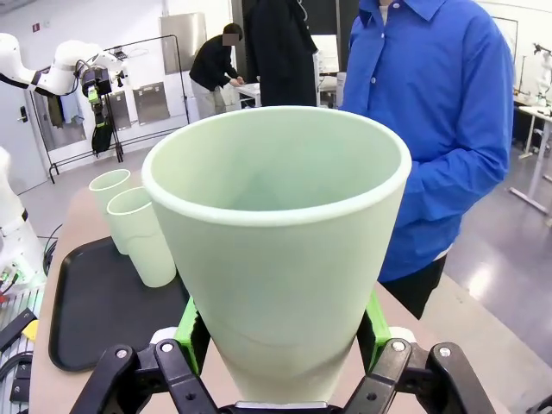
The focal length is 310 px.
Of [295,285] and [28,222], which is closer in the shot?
[295,285]

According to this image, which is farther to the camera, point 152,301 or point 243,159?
point 152,301

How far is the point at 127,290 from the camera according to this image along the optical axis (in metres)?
0.498

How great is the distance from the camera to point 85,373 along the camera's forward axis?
353 mm

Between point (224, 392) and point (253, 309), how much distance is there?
0.333 m

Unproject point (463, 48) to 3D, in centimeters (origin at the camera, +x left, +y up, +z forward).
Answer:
(-30.6, 28.0, 40.3)

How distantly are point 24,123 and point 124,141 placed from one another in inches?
57.49

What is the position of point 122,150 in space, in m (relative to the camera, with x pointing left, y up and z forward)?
(2.062, 0.877, 3.718)

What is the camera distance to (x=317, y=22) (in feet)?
13.587

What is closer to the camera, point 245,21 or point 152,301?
point 152,301

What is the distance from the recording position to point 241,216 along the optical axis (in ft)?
0.199

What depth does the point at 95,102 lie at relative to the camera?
658mm

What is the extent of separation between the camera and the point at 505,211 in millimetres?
2169

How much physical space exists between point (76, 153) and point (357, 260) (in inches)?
175.74

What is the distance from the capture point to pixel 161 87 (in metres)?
3.625

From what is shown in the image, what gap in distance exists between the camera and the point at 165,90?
366.1cm

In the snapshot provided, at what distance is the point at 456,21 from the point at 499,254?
1.911m
